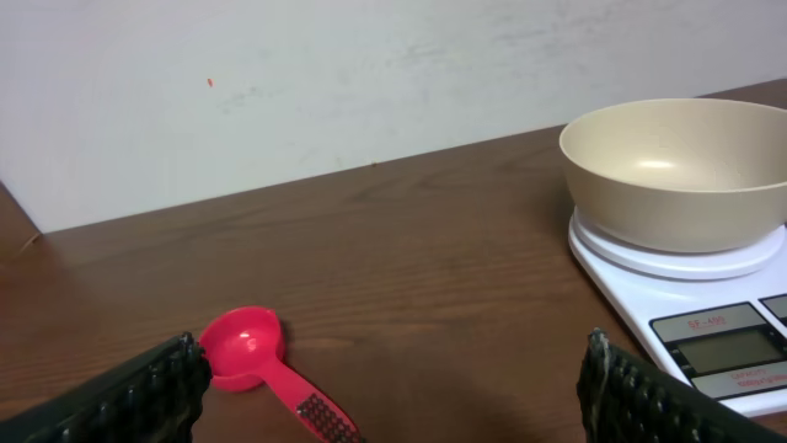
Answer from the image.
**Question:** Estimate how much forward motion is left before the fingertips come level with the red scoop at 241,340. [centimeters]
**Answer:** 17.7 centimeters

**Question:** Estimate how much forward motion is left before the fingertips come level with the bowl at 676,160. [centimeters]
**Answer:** 27.5 centimeters

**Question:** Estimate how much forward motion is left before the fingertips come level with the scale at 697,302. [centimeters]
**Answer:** 14.1 centimeters

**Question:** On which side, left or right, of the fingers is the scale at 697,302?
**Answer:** right

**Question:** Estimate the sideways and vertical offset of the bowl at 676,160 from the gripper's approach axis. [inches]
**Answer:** 9.9 inches right, 1.4 inches down

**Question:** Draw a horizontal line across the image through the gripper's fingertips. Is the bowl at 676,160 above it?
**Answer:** yes

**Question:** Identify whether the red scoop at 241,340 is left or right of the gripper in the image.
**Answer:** left

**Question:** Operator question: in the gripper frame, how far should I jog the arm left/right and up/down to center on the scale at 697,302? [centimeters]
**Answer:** 19.9 centimeters right, 9.0 centimeters down

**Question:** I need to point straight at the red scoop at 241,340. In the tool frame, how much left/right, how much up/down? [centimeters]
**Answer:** 12.6 centimeters left, 15.6 centimeters down

